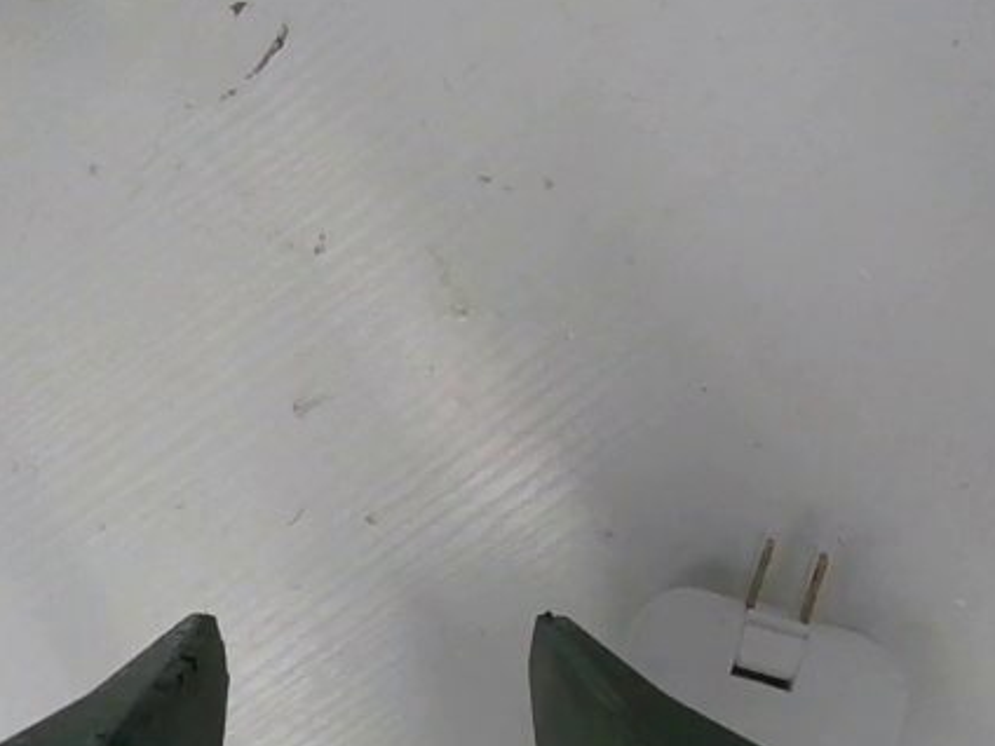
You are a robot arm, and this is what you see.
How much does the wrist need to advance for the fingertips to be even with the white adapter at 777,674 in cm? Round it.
4
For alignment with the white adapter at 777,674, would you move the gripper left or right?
right
